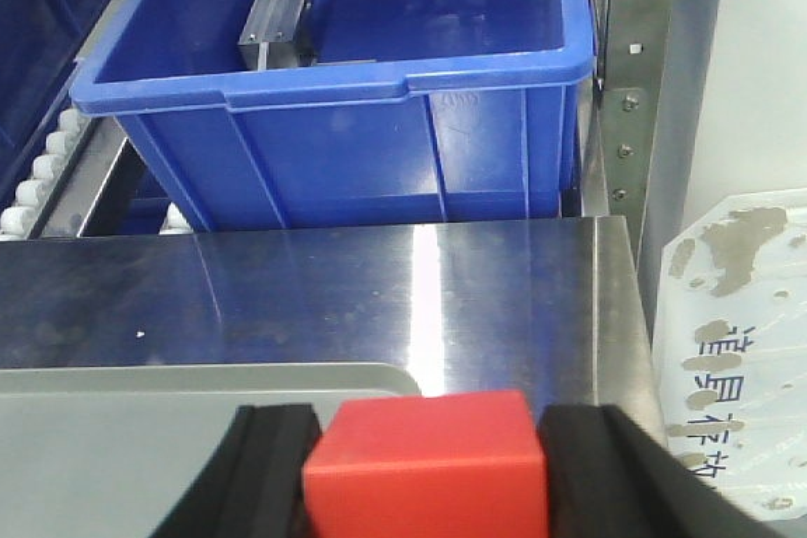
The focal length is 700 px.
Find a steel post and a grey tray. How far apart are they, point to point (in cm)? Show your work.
Steel post: pixel (628, 79), depth: about 61.8 cm
Grey tray: pixel (146, 443), depth: about 42.8 cm
Difference across the image: about 44.2 cm
Depth difference = 61.8 - 42.8 = 19.0 cm
Total distance = sqrt(difference across the image^2 + depth difference^2) = sqrt(44.2^2 + 19.0^2) = 48.1 cm
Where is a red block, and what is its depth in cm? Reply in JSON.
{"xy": [428, 506], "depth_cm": 9.8}
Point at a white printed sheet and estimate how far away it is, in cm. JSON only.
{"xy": [768, 345], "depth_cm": 91.3}
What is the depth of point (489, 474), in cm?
9.7
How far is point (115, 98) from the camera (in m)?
0.479
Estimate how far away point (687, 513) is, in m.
0.081
